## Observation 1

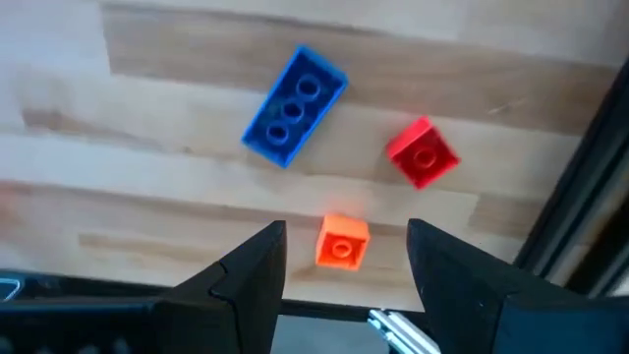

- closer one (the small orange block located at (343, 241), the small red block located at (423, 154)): the small red block
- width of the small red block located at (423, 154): 31 mm
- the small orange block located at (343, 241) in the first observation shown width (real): 35 mm
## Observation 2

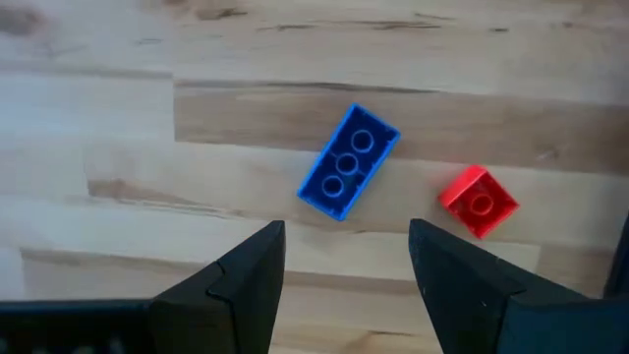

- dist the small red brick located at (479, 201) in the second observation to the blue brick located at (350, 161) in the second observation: 82 mm
